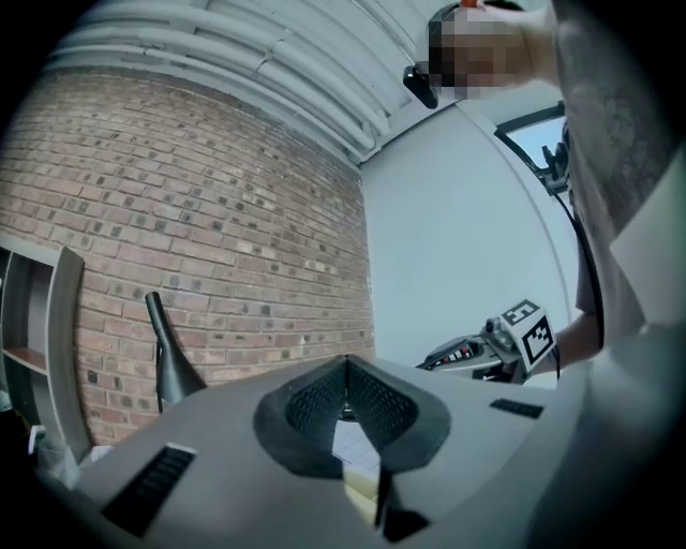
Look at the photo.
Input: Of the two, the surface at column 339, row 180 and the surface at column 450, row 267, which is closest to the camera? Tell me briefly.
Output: It looks like the surface at column 450, row 267 is nearer.
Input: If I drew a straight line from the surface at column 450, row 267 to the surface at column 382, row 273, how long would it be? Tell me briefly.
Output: About 0.444m.
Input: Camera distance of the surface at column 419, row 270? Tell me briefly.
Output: Somewhere near 0.904m.
